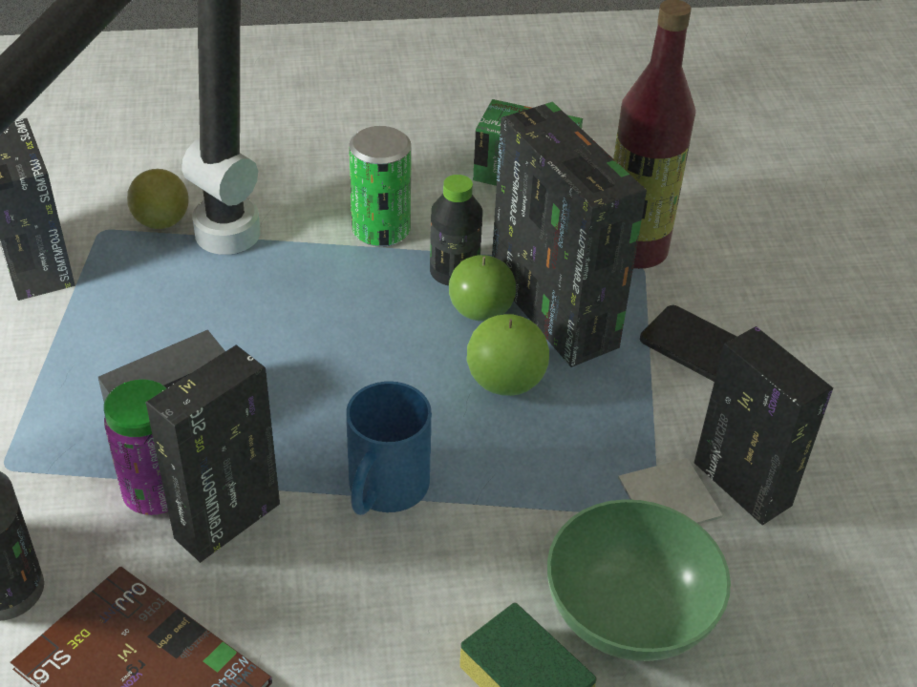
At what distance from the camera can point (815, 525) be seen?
1.172 meters

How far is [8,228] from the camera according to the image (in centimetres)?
128.3

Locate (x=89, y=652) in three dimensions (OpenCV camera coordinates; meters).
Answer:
(-0.300, 0.251, 1.042)

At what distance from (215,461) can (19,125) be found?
18.89 inches

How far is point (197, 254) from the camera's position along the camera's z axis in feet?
4.625

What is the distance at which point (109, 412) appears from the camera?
1.079m

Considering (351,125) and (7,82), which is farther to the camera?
(351,125)

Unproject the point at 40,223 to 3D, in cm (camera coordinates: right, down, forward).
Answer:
(-42.2, -12.1, 129.6)

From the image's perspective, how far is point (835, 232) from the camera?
1473mm

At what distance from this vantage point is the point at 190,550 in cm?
112.0

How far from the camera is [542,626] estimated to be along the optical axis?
1046 millimetres

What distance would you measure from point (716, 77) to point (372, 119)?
46.4cm

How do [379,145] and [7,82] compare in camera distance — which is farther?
[379,145]

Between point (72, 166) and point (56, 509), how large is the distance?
1.686 ft

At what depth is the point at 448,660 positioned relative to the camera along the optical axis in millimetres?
1060

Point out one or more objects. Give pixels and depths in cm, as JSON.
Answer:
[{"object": "book", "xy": [132, 645], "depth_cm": 104.8}, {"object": "mug", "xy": [388, 464], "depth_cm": 111.8}]

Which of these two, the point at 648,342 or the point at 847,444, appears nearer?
the point at 847,444

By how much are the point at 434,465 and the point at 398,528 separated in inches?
3.16
